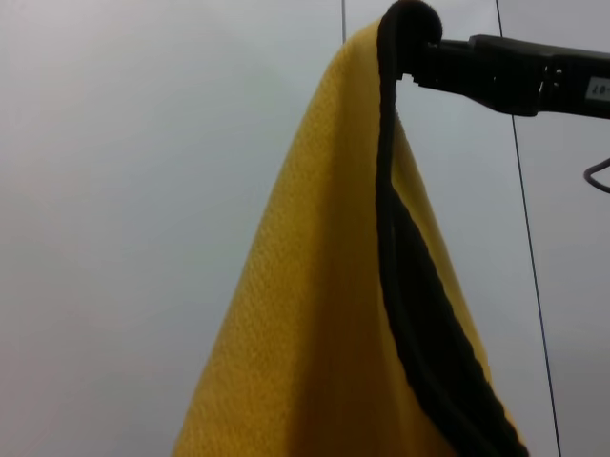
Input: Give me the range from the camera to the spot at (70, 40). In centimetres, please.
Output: ~52 centimetres
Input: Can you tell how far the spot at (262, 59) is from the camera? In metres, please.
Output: ~0.63 metres
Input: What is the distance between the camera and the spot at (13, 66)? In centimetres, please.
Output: ~49 centimetres
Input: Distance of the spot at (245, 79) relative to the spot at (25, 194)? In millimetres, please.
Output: ~253 millimetres
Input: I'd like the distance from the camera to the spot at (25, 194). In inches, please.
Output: ~18 inches
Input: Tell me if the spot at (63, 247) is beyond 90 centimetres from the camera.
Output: nope
